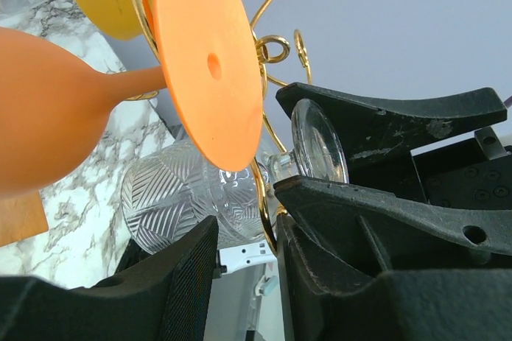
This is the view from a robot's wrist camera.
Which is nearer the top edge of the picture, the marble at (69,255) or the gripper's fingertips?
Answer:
The gripper's fingertips.
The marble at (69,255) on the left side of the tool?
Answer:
Yes.
